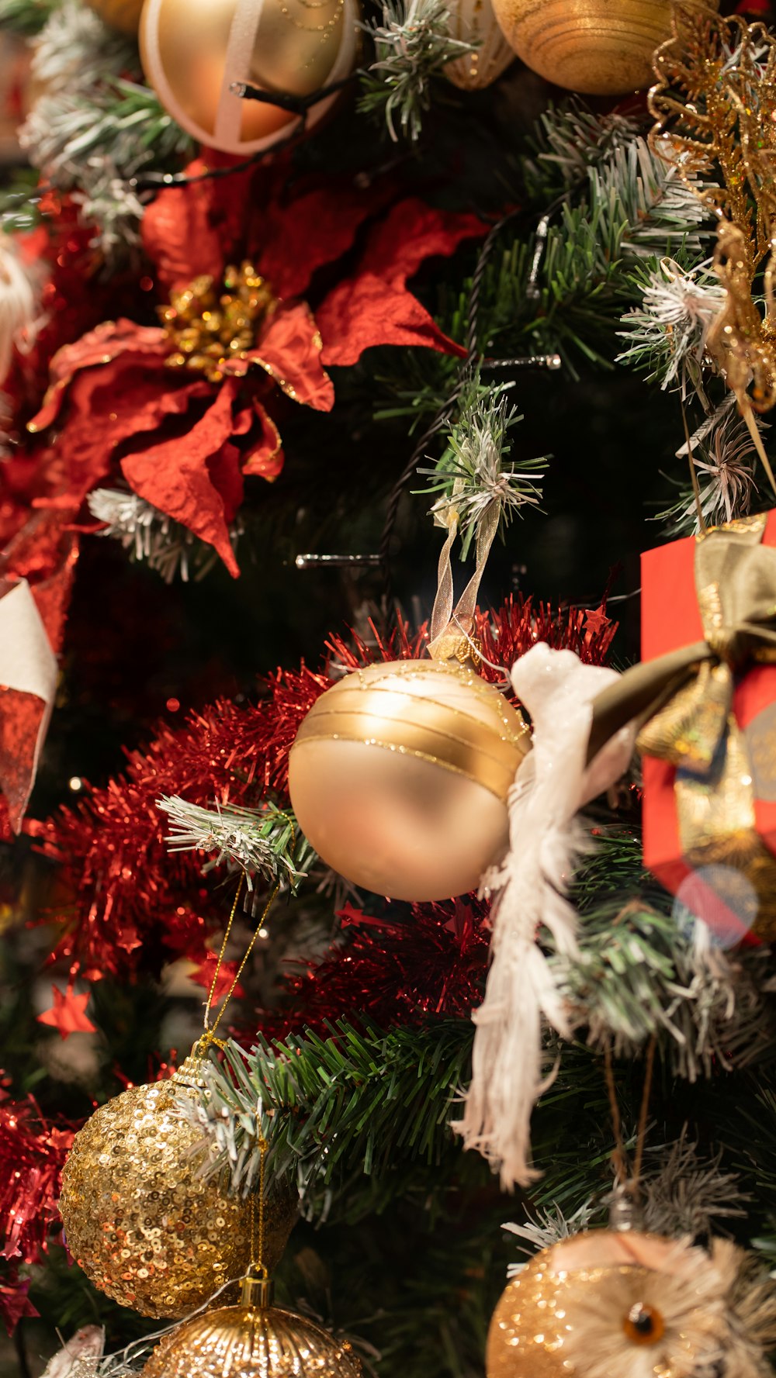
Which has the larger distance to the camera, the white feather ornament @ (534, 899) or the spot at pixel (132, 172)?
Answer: the spot at pixel (132, 172)
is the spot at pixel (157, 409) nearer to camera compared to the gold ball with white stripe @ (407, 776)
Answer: no
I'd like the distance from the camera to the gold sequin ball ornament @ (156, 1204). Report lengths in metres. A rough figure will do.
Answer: 0.68 metres
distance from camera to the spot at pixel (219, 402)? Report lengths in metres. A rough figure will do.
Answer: 0.83 metres
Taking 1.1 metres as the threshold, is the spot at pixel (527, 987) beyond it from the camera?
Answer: no
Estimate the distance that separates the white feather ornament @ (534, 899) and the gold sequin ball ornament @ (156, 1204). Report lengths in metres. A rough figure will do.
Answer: 0.20 metres
